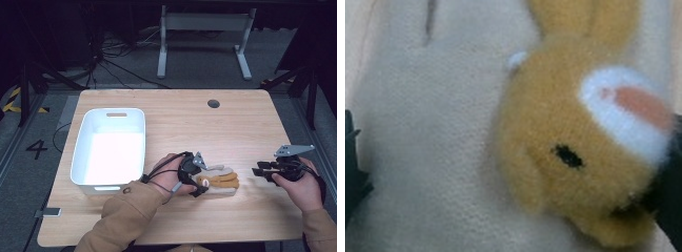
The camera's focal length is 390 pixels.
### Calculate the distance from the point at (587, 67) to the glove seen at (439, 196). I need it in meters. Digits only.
0.039

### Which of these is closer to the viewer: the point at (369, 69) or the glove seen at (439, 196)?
glove seen at (439, 196)

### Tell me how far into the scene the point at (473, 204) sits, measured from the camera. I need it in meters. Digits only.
0.075

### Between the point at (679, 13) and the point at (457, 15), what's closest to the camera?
point at (457, 15)

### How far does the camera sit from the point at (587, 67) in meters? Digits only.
0.080

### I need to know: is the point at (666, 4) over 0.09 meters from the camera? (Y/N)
Y.

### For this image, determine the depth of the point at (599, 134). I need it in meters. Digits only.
0.075

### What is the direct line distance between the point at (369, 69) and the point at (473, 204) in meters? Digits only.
0.079

